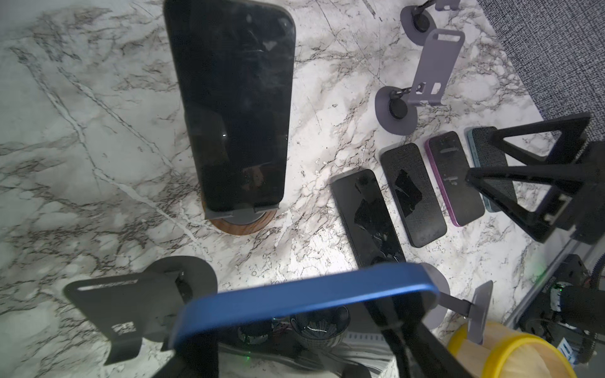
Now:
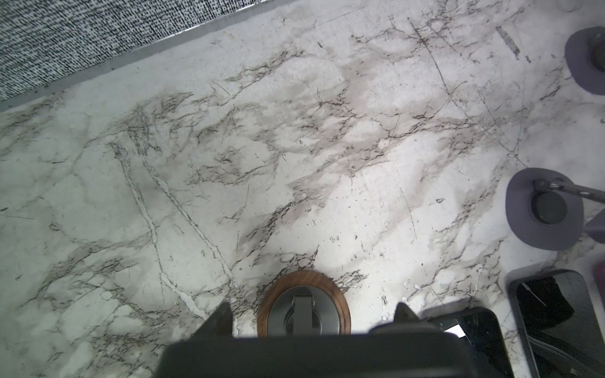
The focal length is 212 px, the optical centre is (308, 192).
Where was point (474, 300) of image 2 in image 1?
[362, 168]
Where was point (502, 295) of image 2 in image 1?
[377, 163]
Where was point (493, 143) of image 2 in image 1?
[365, 70]
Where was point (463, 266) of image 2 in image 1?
[353, 147]
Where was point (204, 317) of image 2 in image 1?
[148, 202]
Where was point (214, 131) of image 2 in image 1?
[140, 45]
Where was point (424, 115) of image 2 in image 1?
[319, 48]
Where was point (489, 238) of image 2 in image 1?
[367, 129]
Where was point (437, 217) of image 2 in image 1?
[334, 117]
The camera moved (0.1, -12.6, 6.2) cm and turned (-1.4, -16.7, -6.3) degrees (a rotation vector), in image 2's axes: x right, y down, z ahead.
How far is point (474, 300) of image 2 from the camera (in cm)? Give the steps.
Match in image 1: (362, 168)
Lens distortion: small, but non-square pixels can throw off triangulation
Depth by eye ~ 21.3 cm
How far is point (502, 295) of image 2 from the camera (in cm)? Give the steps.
Match in image 1: (377, 163)
Lens distortion: small, but non-square pixels can throw off triangulation
Depth by eye ~ 21.2 cm
